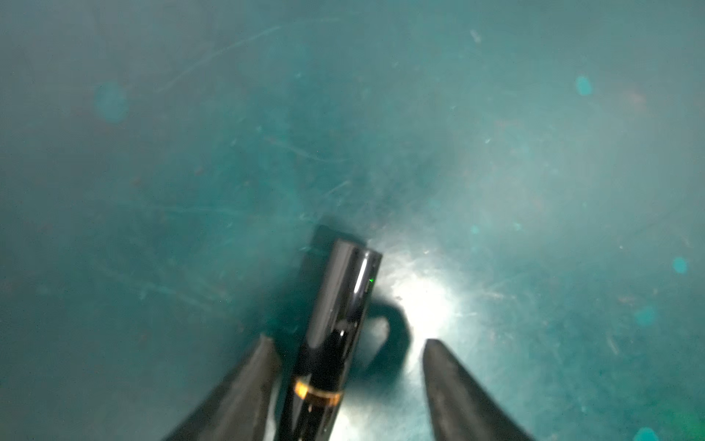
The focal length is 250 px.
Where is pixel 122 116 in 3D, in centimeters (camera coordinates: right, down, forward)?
(-8.1, -3.3, 8.8)

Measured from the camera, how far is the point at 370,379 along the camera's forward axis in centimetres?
10.2

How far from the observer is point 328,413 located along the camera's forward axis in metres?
0.088

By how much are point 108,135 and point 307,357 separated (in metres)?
0.103

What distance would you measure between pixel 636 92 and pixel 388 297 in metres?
0.163

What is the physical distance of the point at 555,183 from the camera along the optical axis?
0.119m

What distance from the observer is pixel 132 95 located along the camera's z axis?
0.089 meters

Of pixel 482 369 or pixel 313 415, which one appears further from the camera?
pixel 482 369

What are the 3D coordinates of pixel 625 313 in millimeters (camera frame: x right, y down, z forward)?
(140, 47, 124)

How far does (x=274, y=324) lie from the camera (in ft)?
0.316

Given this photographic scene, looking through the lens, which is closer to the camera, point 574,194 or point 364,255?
point 364,255

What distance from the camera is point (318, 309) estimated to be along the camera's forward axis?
0.091 metres

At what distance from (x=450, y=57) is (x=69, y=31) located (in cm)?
14.5

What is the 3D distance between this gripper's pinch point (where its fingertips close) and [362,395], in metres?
0.022

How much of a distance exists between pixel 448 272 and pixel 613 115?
4.58 inches

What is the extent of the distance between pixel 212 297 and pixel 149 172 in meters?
0.048

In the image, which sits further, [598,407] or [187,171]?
[598,407]

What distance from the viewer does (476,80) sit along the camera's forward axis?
11.2 centimetres

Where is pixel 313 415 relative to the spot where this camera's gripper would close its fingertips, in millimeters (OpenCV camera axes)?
(-12, 16, -9)

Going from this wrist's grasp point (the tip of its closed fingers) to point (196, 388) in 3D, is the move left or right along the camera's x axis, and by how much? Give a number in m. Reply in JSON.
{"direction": "left", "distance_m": 0.057}

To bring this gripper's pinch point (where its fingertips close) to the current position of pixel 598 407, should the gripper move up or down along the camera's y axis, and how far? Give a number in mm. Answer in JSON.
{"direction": "down", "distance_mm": 38}

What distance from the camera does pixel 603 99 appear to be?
124mm

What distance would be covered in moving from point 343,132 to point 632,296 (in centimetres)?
16.5

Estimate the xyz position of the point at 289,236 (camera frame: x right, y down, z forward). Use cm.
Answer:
(-2.3, 0.9, 9.8)

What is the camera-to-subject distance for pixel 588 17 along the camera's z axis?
0.123 metres
